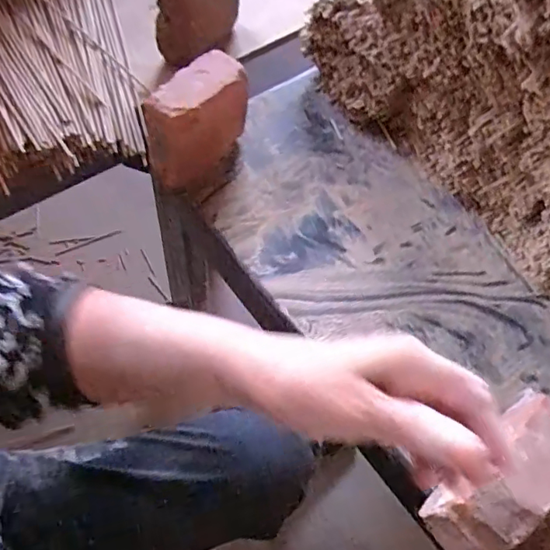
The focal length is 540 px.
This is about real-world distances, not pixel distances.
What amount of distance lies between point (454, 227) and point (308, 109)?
249mm

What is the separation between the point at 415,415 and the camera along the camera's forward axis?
270 mm

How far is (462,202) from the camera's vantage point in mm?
668

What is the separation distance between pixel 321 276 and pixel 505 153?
254 millimetres

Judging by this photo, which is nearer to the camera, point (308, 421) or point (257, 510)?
point (308, 421)

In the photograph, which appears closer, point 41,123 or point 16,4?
point 41,123

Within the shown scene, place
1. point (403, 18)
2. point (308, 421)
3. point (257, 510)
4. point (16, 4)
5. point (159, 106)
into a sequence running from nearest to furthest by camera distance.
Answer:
point (308, 421)
point (257, 510)
point (159, 106)
point (403, 18)
point (16, 4)

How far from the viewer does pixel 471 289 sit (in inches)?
24.20

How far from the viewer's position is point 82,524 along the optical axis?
1.444 ft

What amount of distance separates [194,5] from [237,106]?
13.4 centimetres

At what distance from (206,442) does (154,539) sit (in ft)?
0.293

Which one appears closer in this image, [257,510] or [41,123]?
[257,510]

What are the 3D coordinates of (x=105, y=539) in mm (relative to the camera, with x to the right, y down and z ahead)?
(-139, 217, 440)

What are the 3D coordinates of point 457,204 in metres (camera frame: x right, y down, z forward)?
(0.228, -0.088, 0.670)

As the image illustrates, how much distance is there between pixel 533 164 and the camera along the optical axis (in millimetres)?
597

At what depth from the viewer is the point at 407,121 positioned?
2.240 feet

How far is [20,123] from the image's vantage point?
60.1 cm

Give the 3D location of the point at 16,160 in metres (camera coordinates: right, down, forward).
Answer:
(-0.281, -0.125, 0.584)

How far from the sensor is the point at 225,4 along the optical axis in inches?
26.27

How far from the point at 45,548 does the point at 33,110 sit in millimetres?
449

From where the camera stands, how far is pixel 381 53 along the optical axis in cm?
63.4

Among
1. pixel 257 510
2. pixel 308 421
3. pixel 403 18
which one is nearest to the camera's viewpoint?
pixel 308 421

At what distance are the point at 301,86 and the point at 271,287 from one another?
31.5 centimetres
